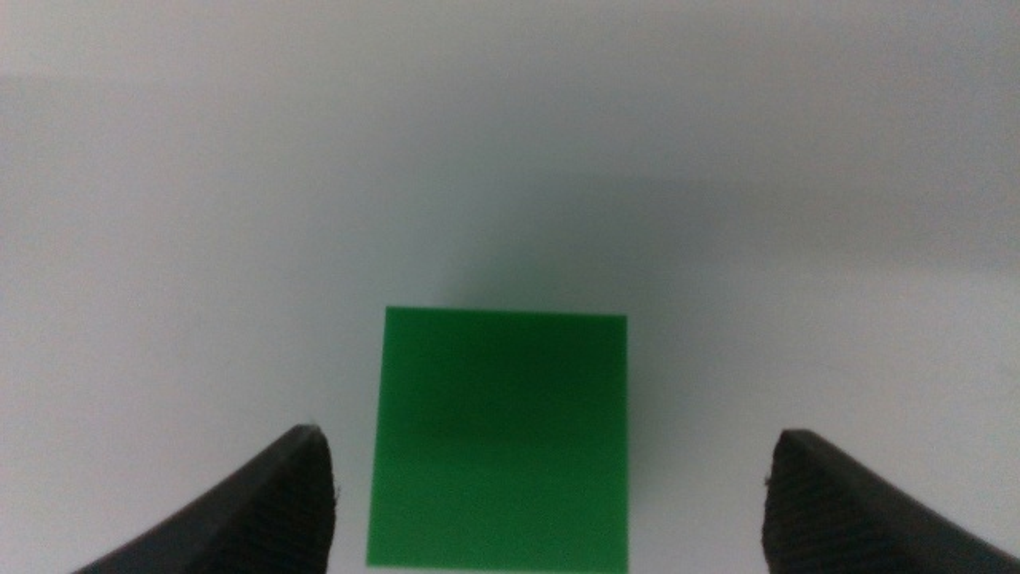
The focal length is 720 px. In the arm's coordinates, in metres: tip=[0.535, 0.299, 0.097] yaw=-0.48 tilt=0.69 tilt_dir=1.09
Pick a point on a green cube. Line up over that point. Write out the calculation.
Green cube: at (502, 434)
Where the gripper would land: (539, 493)
Error right in the image ≈ -0.007 m
Error up in the image ≈ 0.011 m
Image right, in the arm's axes = (cos(yaw), sin(yaw)) = (cos(-0.48), sin(-0.48)) = (0.887, -0.462)
Image up, in the arm's axes = (-sin(yaw), cos(yaw)) = (0.462, 0.887)
Move = error right × image right + error up × image up = -0.007 × (0.887, -0.462) + 0.011 × (0.462, 0.887) = (-0.001, 0.013) m
New position = tip + move = (0.535, 0.299) + (-0.001, 0.013) = (0.534, 0.312) m
Distance to move = √((-0.001)² + 0.013²) = 0.013 m
Already lined up (within 0.02 m)? 0.013 < 0.02, so yes
